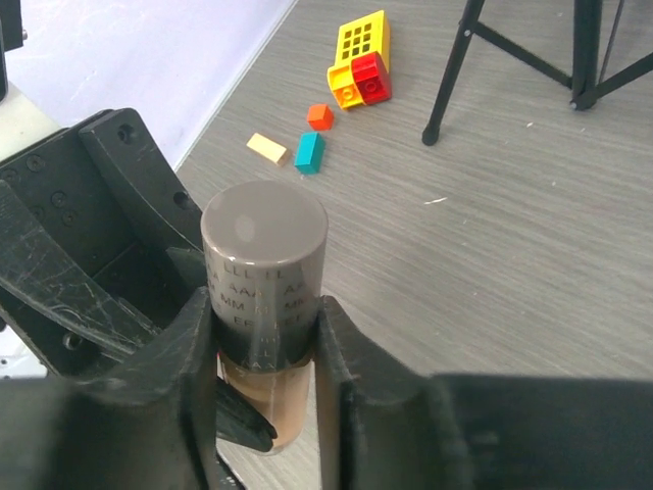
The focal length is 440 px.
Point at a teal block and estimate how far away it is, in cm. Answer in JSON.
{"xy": [310, 150], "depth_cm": 57.6}
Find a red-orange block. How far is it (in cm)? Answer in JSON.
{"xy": [366, 65], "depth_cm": 53.0}
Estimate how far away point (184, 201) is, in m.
0.176
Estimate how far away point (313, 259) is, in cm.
9.8
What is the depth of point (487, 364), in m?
0.398
